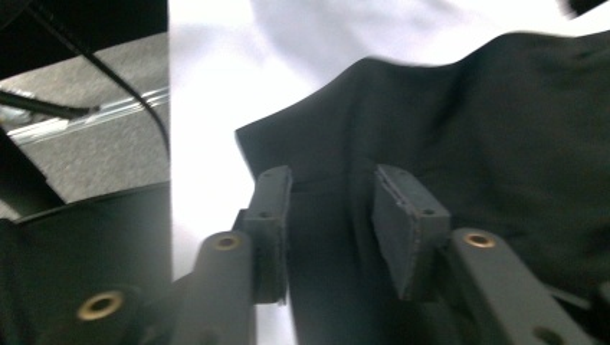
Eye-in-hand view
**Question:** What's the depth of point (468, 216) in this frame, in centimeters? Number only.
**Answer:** 10.7

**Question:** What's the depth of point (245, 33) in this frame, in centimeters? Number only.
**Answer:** 20.1

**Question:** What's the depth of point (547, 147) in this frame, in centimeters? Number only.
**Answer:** 12.0

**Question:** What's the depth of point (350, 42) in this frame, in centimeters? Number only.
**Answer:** 18.6

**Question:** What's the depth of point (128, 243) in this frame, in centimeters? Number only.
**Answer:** 27.3

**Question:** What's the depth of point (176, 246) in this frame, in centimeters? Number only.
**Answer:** 11.5

